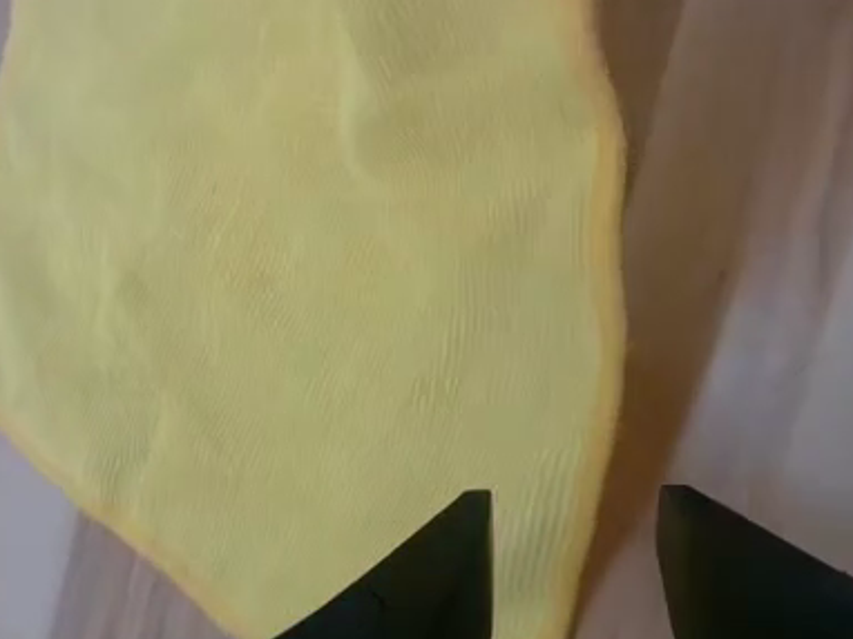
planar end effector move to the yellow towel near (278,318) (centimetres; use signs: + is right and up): -7.2, 0.8
